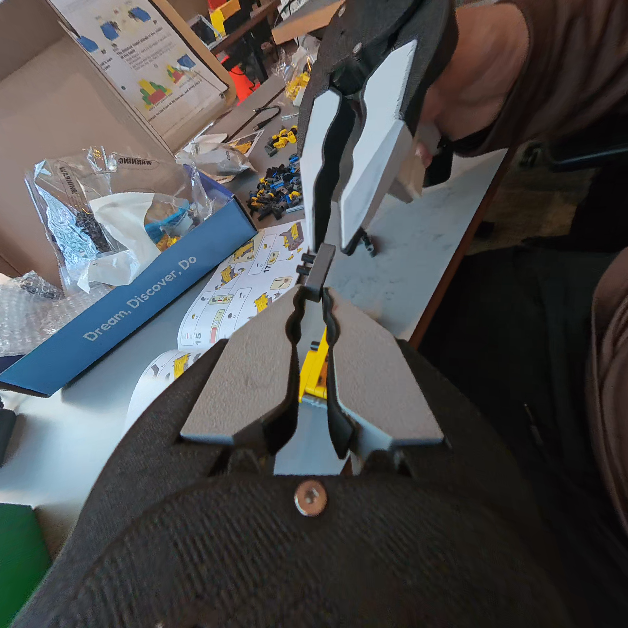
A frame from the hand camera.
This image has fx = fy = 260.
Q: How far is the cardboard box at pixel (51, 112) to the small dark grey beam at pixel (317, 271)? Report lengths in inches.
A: 22.2 inches
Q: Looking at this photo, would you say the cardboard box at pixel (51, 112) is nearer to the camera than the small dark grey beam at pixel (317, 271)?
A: no
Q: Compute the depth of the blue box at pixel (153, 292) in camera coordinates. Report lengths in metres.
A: 0.313 metres
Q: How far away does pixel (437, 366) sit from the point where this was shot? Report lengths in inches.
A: 11.6 inches
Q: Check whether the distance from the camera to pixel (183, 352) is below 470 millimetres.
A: yes
